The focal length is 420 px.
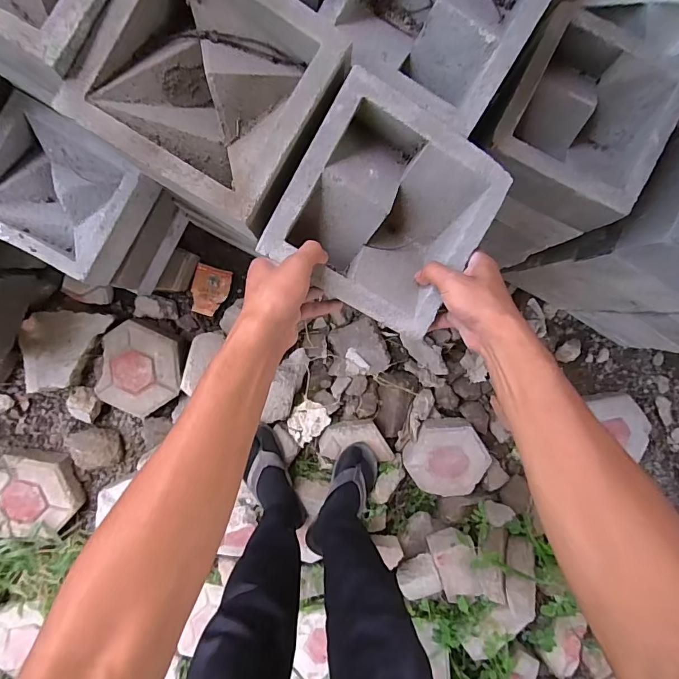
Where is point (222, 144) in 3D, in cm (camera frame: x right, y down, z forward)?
(-11.8, -19.8, 43.0)

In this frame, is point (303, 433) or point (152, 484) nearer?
point (152, 484)

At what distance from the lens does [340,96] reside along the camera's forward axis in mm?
404

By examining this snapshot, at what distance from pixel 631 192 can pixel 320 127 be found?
1.290 ft

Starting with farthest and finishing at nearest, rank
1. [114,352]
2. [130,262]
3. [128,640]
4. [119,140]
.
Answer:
[114,352] → [130,262] → [119,140] → [128,640]

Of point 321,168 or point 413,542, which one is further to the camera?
point 413,542

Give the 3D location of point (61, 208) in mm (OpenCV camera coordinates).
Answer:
(-434, -204, 663)

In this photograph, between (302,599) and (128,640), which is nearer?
(128,640)

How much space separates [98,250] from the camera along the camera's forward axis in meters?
0.63

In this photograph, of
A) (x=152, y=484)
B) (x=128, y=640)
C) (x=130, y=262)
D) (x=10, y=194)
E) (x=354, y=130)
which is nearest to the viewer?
(x=128, y=640)

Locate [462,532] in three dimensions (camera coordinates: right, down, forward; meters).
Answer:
(0.317, 0.497, 1.094)

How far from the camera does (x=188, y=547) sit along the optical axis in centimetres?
27.8

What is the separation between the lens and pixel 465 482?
43.33 inches

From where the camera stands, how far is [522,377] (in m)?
0.36

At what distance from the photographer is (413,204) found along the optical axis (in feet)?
1.54

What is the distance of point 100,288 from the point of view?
94.8 centimetres

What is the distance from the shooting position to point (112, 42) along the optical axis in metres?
0.38

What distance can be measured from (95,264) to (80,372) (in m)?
0.42

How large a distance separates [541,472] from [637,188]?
15.92 inches

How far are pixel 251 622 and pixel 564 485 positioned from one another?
1.656ft

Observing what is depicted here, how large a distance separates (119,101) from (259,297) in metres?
0.24

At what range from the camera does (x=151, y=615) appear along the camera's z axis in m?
0.25

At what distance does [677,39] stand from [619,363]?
0.79 meters
